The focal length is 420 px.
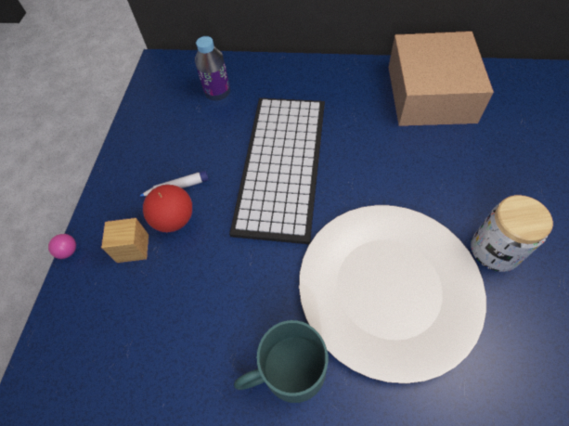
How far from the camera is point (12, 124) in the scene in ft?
5.773

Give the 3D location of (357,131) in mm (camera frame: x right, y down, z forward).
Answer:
(137, -153, 777)

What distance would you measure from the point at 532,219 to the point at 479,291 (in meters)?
0.126

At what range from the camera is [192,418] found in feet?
1.845

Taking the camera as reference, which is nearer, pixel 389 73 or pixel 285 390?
pixel 285 390

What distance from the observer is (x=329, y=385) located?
0.572 m

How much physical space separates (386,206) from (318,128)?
0.198 metres

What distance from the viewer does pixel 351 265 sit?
646mm

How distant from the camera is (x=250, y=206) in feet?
2.278

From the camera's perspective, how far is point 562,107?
777mm

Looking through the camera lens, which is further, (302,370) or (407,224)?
(407,224)

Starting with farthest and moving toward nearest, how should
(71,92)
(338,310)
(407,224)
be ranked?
(71,92), (407,224), (338,310)

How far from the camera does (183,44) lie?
94.5cm

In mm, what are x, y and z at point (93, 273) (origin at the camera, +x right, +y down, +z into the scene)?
(-305, 96, 669)

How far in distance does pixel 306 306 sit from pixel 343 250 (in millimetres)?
109

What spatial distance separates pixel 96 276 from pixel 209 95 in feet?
1.313

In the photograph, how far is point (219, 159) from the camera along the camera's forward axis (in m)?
0.764
